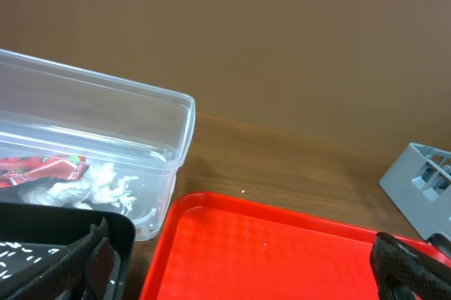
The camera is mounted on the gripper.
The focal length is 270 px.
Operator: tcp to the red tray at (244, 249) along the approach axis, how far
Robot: Around 15.9 cm to go.
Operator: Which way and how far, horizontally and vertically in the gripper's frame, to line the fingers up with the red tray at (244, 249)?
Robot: Move 0.3 cm right and 16.8 cm down.
